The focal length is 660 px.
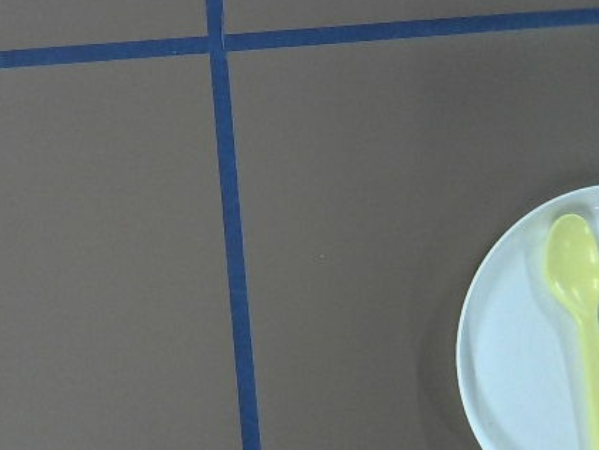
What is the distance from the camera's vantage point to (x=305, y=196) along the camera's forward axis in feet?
1.25

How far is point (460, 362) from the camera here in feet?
1.23

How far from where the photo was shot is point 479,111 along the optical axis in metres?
0.39

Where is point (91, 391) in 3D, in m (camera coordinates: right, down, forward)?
(-0.117, 0.093, 0.365)

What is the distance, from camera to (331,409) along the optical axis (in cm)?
38.1

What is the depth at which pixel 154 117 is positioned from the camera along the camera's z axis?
1.213 feet

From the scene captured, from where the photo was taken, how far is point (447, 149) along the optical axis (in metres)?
0.39

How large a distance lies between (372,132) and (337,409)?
0.16m

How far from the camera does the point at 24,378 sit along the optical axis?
0.36 m

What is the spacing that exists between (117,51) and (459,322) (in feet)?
0.81

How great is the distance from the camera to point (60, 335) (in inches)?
14.29

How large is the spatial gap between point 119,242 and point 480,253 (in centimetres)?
20.7

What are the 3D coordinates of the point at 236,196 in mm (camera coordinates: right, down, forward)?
(-36, -16, 375)

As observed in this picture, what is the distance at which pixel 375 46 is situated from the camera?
0.39 metres

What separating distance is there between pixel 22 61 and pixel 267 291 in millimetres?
192

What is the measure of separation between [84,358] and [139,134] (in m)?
0.13

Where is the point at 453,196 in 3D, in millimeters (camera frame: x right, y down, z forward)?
(89, -17, 391)

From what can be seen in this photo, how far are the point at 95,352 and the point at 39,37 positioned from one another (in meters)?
0.18

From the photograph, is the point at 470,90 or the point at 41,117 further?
the point at 470,90
